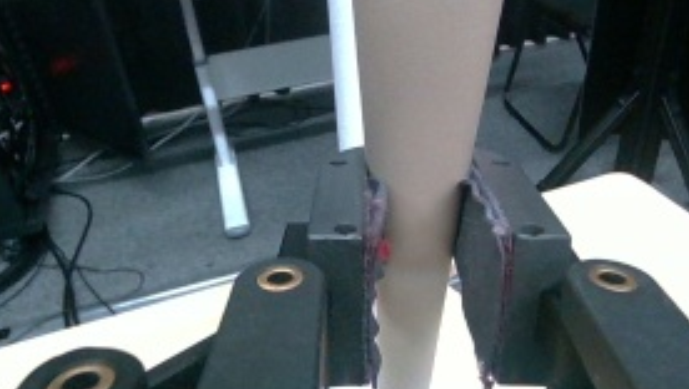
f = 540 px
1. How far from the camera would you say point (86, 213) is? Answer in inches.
67.5 in or so.
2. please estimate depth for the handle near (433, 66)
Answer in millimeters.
It's 76 mm away.
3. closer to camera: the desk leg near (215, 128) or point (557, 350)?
Point (557, 350), I think.
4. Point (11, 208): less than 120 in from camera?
yep
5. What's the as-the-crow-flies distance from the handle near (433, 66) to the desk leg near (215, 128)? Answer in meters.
Around 1.725 m.
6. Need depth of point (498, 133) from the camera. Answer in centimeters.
Approximately 195.5 cm.
